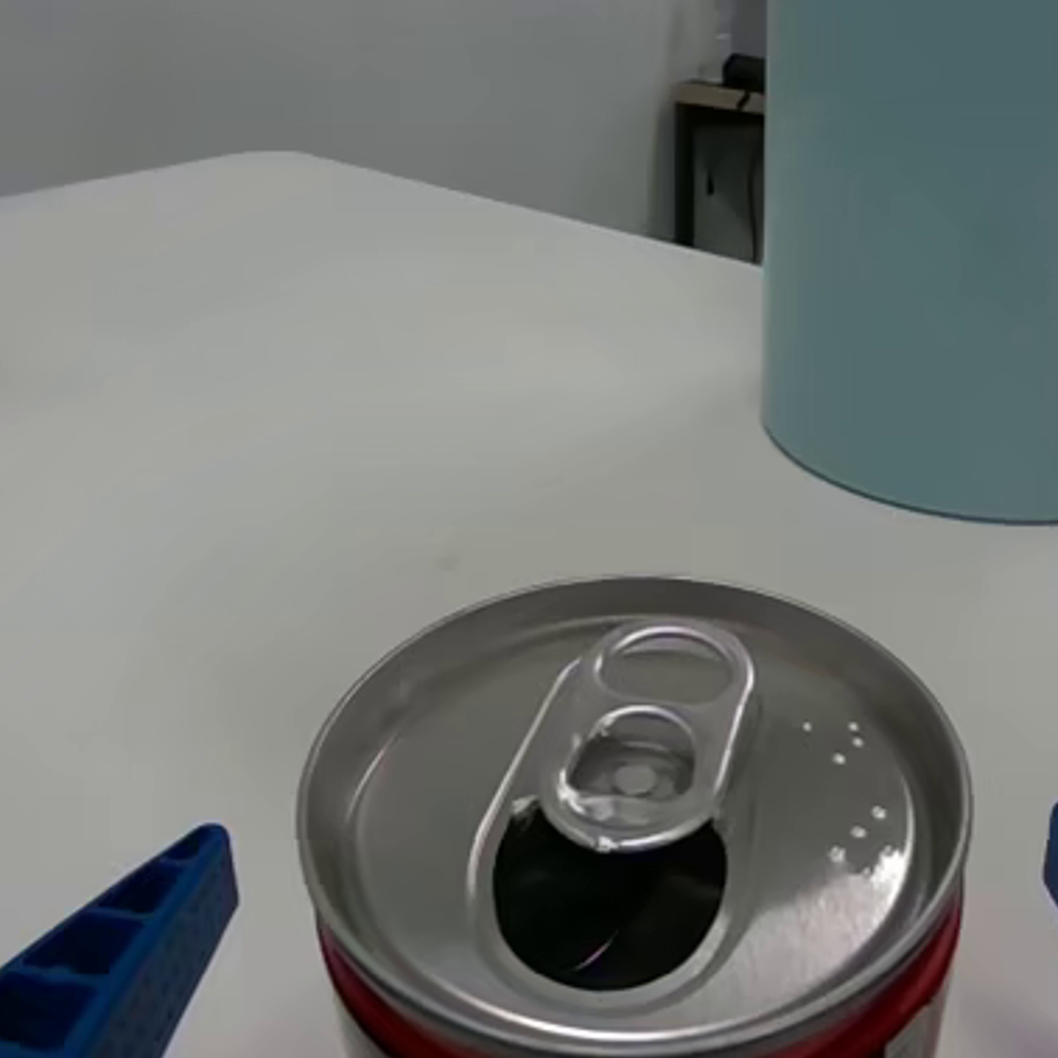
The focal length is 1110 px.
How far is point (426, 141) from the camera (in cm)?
151.5
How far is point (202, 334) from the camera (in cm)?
47.1
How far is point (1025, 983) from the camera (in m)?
0.19
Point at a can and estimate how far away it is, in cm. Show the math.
Location: (639, 983)
Edges: (337, 999), (941, 999)
Span in pixels = 941 − 337 = 604 px
Physical span ≈ 4.4 cm
Depth = focal length × physical span ÷ span in pixels = 1110 × 4.4 ÷ 604 = 8.1 cm
